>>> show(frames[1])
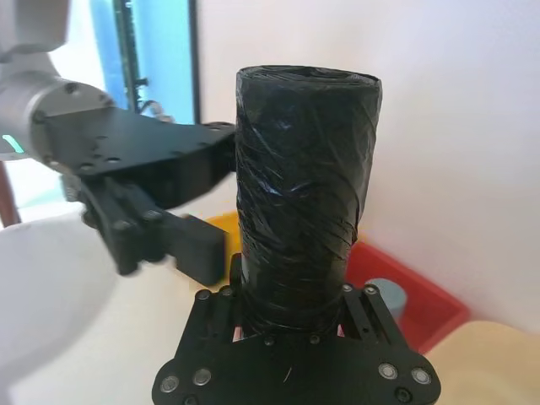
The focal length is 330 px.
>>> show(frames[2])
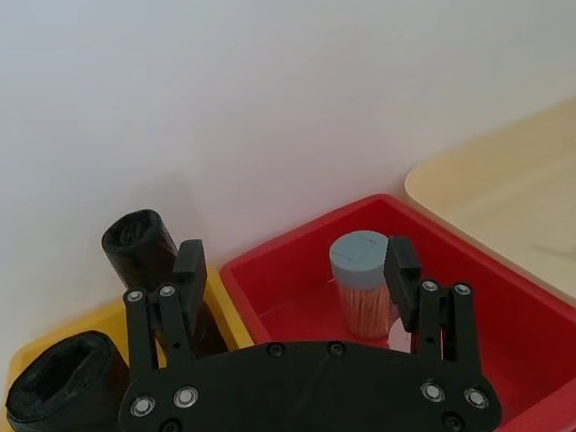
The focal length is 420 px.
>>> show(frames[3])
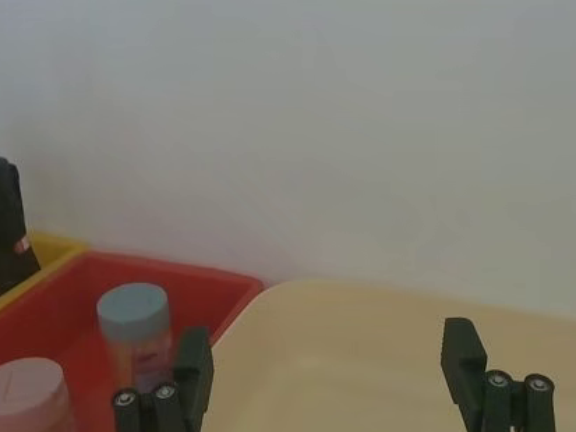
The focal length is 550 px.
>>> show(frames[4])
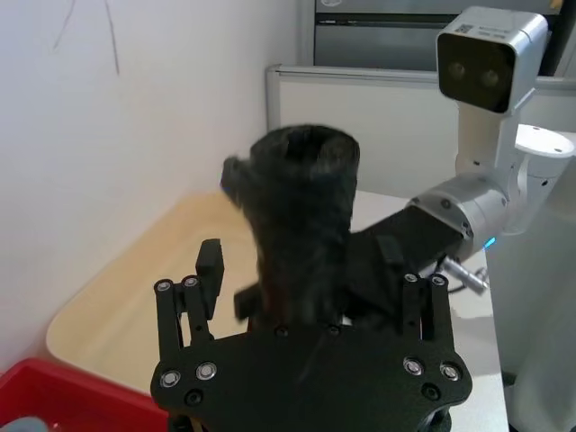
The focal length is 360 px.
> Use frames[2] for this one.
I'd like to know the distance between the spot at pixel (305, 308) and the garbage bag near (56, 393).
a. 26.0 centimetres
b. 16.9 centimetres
a
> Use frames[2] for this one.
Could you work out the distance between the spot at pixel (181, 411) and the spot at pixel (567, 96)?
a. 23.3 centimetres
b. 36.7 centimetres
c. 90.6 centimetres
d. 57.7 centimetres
d
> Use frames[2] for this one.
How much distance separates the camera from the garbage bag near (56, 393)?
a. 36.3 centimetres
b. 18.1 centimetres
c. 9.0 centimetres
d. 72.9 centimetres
b
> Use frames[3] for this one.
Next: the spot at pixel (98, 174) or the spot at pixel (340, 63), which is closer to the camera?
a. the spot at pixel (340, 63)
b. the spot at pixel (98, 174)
a
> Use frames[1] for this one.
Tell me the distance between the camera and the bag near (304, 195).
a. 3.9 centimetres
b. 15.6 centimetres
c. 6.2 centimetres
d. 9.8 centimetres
d
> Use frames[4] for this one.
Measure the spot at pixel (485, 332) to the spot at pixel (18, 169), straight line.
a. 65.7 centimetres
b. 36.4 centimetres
a
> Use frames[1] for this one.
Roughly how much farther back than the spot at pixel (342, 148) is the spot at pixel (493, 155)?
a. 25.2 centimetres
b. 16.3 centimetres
a
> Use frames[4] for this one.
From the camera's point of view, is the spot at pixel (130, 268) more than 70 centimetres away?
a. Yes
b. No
b
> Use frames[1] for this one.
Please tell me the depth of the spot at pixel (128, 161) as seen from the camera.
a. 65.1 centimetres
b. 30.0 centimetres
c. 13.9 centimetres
c
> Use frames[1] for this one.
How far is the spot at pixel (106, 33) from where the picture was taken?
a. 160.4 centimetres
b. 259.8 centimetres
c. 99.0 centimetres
a
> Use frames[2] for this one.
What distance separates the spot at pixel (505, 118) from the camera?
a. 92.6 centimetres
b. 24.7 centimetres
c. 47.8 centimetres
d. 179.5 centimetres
c
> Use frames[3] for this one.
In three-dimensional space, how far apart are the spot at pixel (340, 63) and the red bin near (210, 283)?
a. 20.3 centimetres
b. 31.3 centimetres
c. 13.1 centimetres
a
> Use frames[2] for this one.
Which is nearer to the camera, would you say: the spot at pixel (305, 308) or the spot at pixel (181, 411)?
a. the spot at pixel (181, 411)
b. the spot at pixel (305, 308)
a
